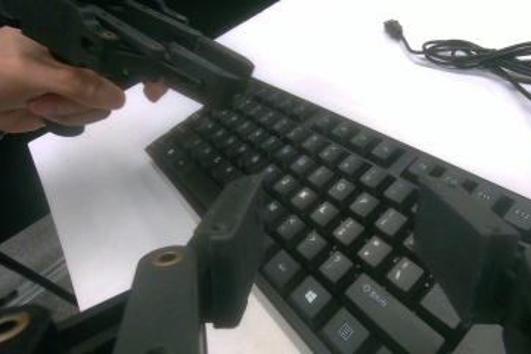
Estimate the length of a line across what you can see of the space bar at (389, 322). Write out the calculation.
Physical size ≈ 1.5 cm
Opposite edges: (381, 334), (403, 306)
Size in pixels = √((403 - 381)² + (334 - 306)²) = 36 px
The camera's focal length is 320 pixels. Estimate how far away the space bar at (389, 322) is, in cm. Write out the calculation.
Distance = focal length · physical size / size in pixels = 320 · 1.5 / 36 = 13.3 cm
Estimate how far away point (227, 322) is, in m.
0.074
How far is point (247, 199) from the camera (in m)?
0.084
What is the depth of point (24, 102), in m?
0.208
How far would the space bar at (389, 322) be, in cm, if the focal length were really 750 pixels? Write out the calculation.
Distance = focal length · physical size / size in pixels = 750 · 1.5 / 36 = 31.2 cm
